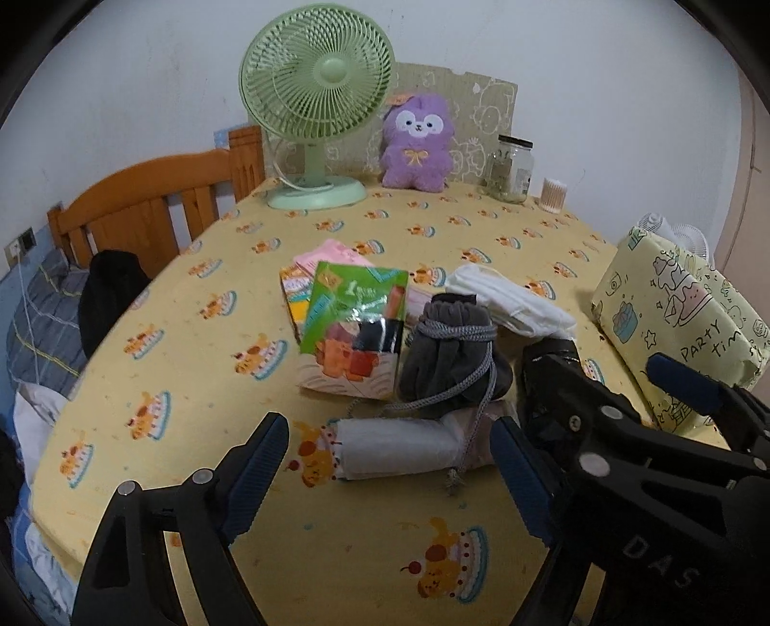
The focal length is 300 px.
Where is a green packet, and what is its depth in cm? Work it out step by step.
Location: (356, 311)
Edges: (343, 394), (362, 267)
Size in the image = √((362 − 343)² + (394 − 267)²) = 128 px
Real size ≈ 6.9 cm
Depth = focal length × real size / size in the image = 300 × 6.9 / 128 = 16.2 cm
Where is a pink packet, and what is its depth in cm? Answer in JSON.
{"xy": [332, 251], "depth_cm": 21.7}
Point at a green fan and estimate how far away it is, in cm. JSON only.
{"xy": [319, 85], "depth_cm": 25.5}
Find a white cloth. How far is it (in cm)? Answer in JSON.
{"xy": [514, 307], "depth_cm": 14.8}
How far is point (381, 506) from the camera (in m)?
0.118
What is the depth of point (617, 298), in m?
0.198
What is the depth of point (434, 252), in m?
0.309
